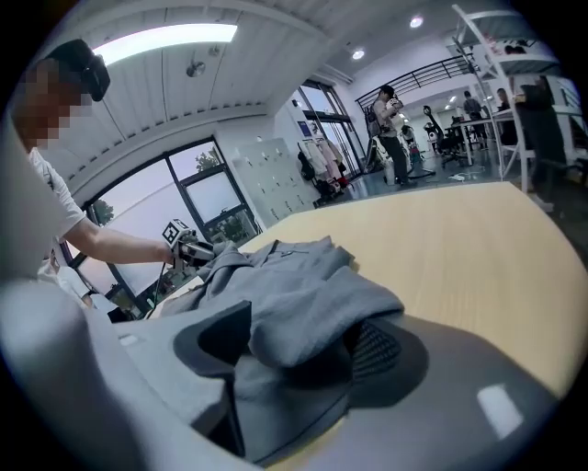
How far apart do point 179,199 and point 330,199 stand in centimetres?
303.9

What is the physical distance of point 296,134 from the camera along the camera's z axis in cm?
292.2

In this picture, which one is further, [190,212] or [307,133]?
[307,133]

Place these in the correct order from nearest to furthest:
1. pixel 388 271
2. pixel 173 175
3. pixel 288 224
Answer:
pixel 388 271, pixel 288 224, pixel 173 175

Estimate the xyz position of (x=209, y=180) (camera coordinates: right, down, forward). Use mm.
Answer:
(-1552, -1019, 2193)

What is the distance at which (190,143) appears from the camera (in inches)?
75.79

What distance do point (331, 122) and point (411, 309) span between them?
606.8 cm

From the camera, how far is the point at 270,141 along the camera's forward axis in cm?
208.1

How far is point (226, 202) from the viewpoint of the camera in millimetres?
2401

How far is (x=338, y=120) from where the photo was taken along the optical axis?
446.4 cm

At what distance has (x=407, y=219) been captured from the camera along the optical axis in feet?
0.82

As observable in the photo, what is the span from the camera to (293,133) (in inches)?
113.44

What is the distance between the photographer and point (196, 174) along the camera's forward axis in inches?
79.41

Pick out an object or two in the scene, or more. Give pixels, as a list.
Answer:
- shirt [295,285]
- tabletop [459,247]

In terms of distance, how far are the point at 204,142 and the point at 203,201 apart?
1199 mm

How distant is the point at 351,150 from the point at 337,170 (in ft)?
9.12

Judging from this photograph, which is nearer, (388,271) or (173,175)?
(388,271)

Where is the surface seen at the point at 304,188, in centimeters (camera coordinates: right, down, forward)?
(17.1, -90.8, 250.5)
